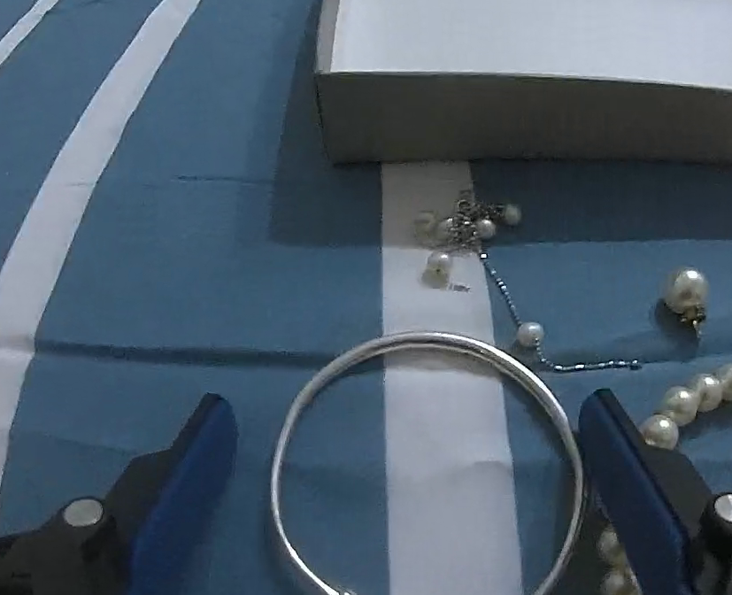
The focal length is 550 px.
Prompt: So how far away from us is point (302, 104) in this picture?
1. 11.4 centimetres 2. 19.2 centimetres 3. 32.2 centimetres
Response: 2

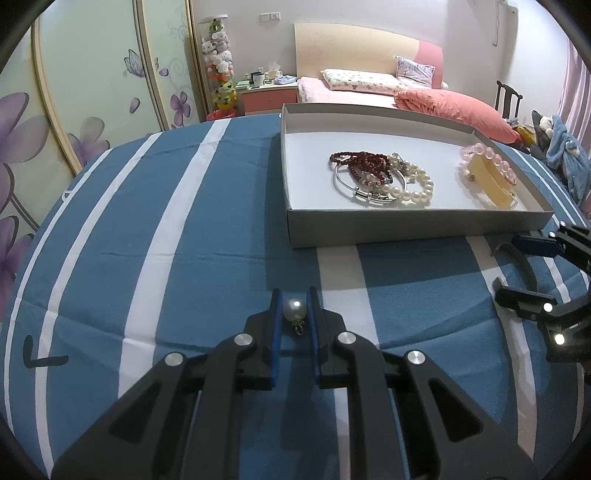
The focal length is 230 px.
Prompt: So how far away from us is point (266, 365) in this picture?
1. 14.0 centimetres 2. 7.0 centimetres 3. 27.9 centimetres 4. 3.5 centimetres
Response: 2

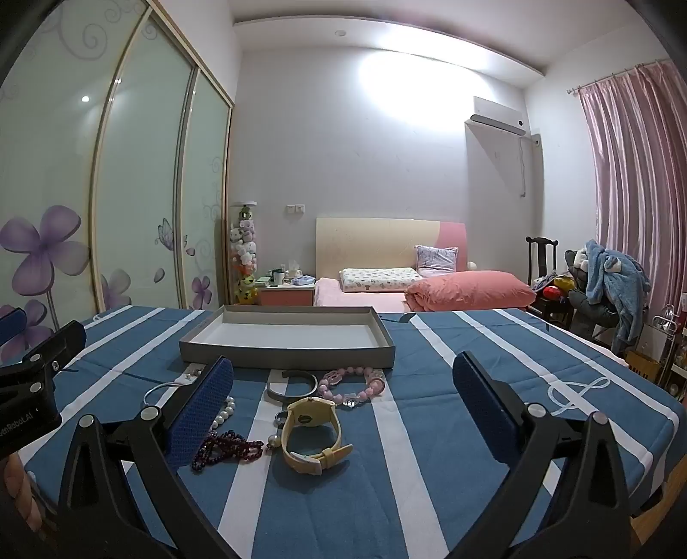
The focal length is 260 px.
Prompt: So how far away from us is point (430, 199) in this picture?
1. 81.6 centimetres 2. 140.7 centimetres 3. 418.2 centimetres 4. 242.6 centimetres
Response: 4

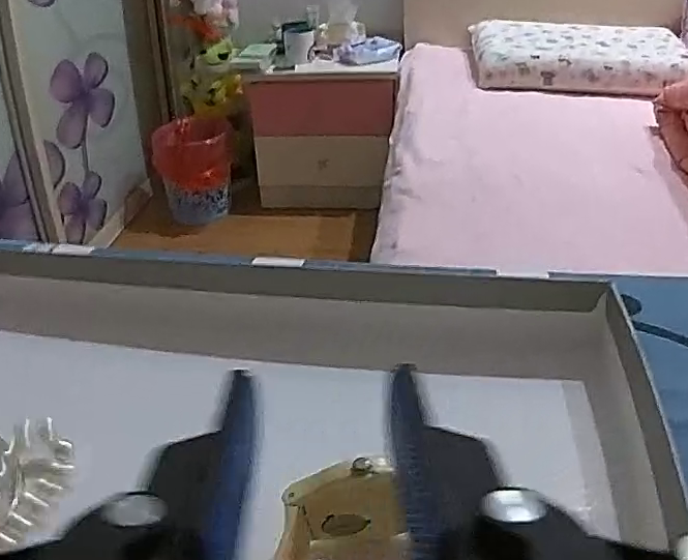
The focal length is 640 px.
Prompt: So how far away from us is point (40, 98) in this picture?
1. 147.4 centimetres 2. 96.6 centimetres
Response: 1

